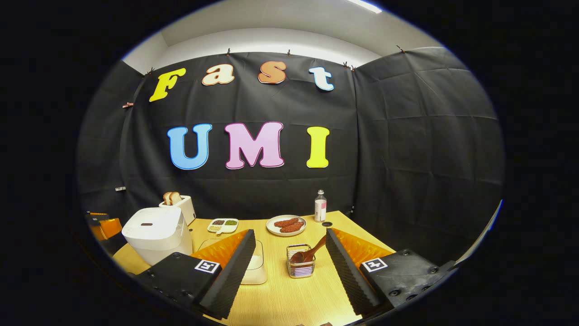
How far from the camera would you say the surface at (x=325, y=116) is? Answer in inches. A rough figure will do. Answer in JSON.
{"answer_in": 39}
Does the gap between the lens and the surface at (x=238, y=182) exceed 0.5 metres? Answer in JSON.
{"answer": true}
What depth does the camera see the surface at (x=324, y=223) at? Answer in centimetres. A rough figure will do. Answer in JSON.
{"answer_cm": 68}
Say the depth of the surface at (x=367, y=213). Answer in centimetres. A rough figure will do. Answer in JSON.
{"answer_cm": 93}
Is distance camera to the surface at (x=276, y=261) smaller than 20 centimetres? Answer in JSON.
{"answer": false}
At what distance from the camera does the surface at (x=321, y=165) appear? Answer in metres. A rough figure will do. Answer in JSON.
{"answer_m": 0.97}
